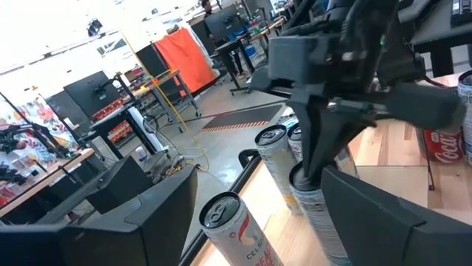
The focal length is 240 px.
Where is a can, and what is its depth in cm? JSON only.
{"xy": [231, 229], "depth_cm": 25.6}
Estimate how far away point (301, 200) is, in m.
0.254
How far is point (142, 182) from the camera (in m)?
2.623
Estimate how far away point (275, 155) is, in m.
0.359
